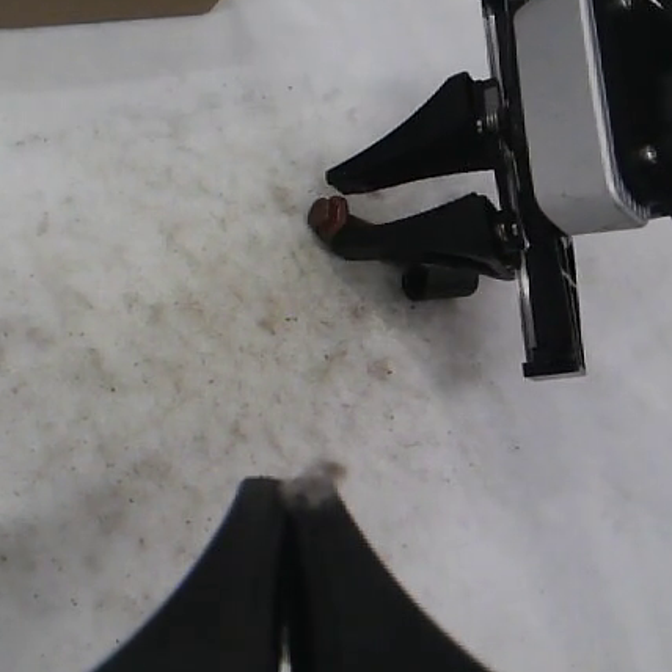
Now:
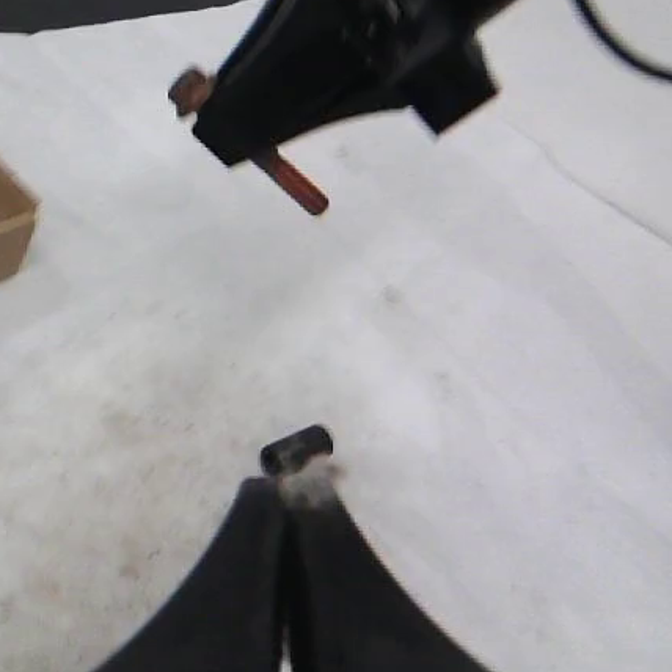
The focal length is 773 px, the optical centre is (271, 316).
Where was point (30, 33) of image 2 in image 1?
out of view
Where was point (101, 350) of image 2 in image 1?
[274, 117]
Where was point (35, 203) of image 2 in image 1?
out of view
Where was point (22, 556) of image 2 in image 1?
[174, 275]
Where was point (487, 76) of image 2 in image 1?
moved
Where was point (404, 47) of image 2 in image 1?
moved
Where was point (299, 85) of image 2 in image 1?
moved
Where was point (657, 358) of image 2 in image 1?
out of view
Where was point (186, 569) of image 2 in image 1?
[313, 343]
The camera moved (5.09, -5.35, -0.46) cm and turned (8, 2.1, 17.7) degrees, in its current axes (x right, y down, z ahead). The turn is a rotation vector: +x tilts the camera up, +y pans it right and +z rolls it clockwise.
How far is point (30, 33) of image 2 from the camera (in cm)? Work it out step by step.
Same point in image 1: out of view, so can't triangulate
Estimated depth: about 53.9 cm
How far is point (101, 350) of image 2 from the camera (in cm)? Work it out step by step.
Same point in image 1: (274, 117)
Lens distortion: small
Without the rotation = (274, 117) rotated by (-8, -2.1, -17.7) degrees = (203, 239)
Disparity in y = 239 - 350 = -111 px
Pixels from centre = 239 - 316 = -77 px
Depth = (focal length * move down - pixels from centre * move ahead) / disparity = (773 * (-5.35) - (-77) * (-0.46)) / (-111) = (-4135.55 - 35.42) / (-111) = -4170.97 / (-111) = 37.6 cm
